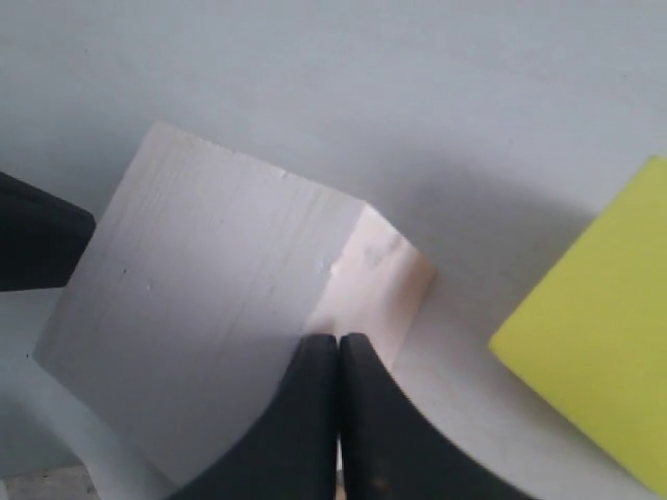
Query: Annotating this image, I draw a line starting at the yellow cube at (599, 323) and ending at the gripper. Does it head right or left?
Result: left
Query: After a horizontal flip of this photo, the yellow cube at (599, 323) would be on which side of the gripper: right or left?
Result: left
